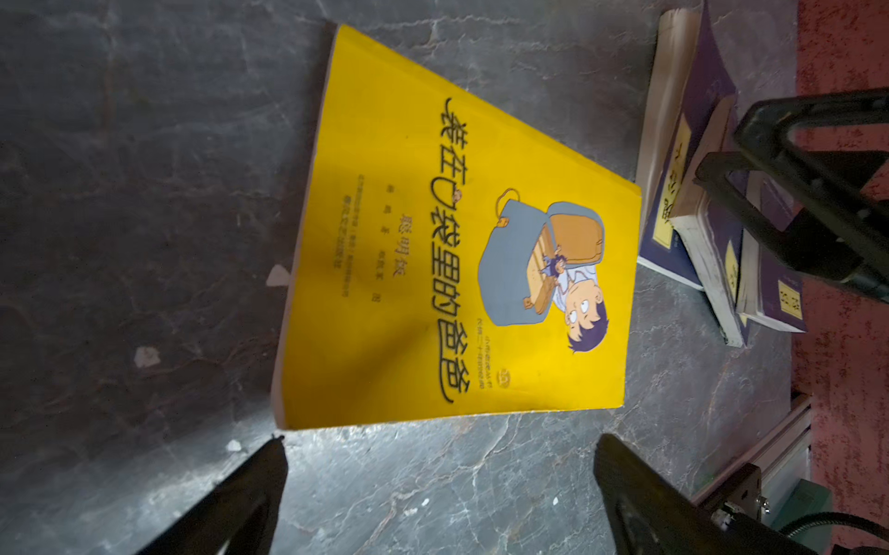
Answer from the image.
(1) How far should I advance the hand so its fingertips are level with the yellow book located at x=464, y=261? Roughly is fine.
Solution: 8 centimeters.
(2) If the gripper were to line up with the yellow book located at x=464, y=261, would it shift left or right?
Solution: Right.
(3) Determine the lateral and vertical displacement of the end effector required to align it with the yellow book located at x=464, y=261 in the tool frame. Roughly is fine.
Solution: Right by 1 centimeter; up by 3 centimeters.
